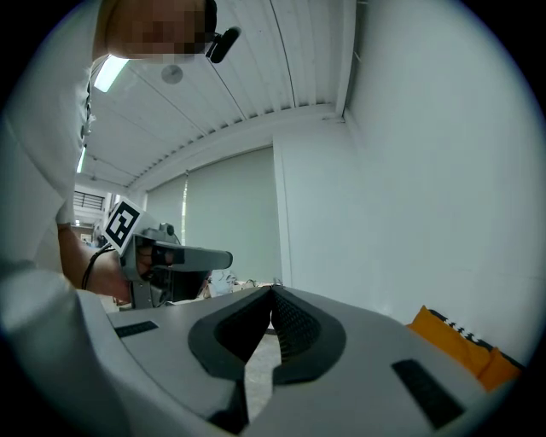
depth of the point at (217, 186)
Use feet. Digits only.
=> 6.1
For the point at (194, 180) and the point at (350, 151), whose distance to the camera is larger?
=> point at (194, 180)
How far does the point at (211, 238) lie from the point of view of this shot? Use feet. Digits only.
=> 5.8
how far away is the point at (216, 133) from the camera in this shot
Use feet. Digits only.
=> 5.7
what depth is the point at (206, 180) at
Use feet. Digits only.
=> 6.4
Estimate the distance that separates the point at (171, 174) and the point at (216, 133). Use feet. Digits only.
=> 4.3
